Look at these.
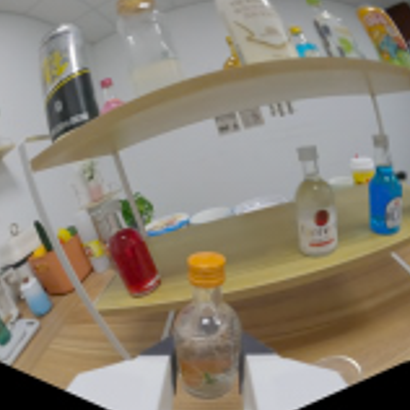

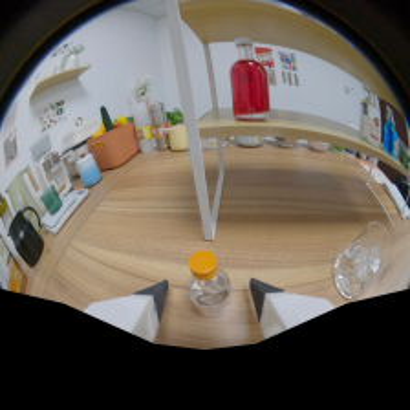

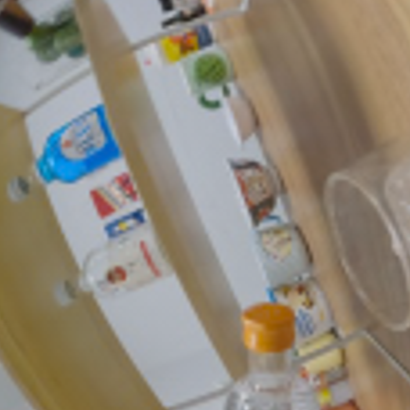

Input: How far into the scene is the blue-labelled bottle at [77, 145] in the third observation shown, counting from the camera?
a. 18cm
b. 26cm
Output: a.
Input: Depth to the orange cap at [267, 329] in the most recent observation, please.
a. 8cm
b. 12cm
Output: a.
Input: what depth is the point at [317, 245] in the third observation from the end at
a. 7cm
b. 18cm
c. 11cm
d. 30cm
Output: b.
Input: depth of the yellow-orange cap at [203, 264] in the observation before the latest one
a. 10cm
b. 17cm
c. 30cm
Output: a.
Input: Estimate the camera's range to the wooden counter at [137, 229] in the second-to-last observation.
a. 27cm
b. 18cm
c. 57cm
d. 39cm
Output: a.
